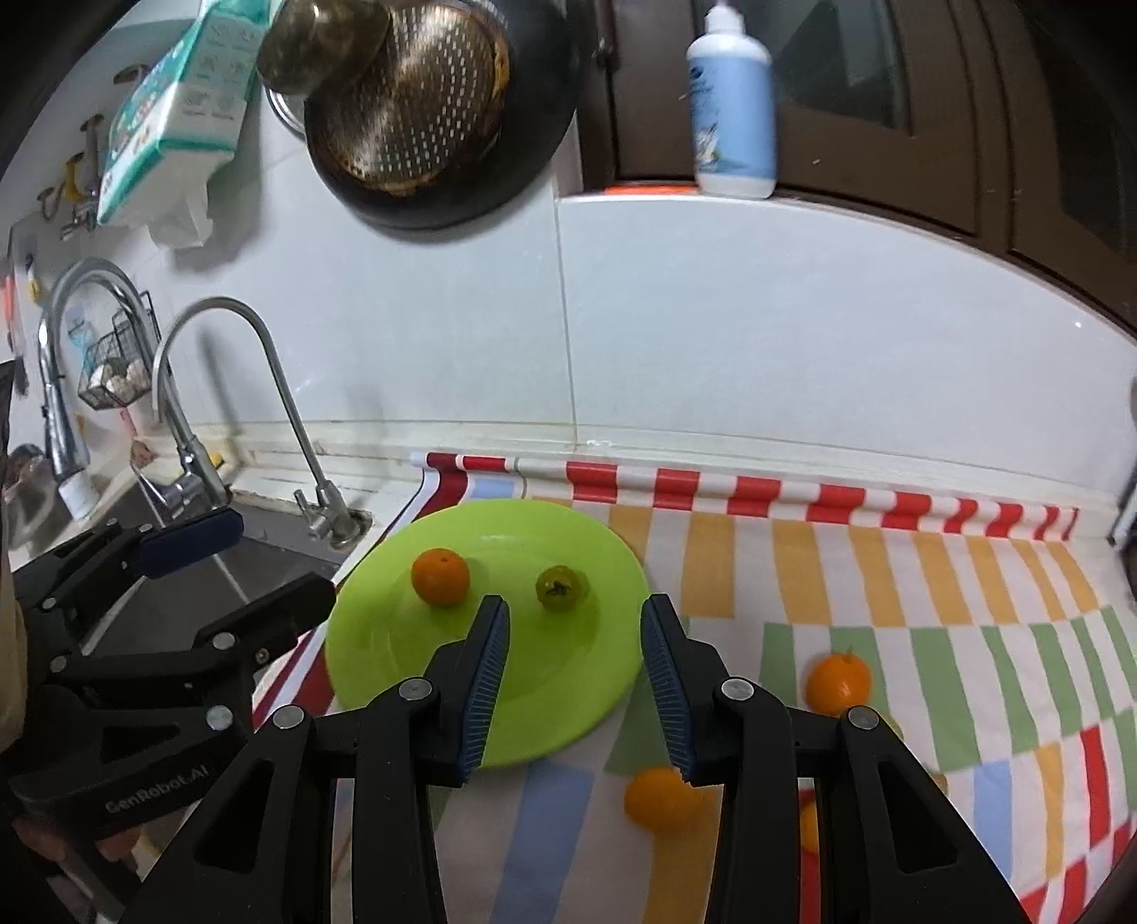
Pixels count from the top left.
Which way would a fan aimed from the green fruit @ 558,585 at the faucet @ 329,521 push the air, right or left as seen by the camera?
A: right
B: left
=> B
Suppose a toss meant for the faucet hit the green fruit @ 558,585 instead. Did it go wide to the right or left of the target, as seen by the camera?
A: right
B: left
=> A
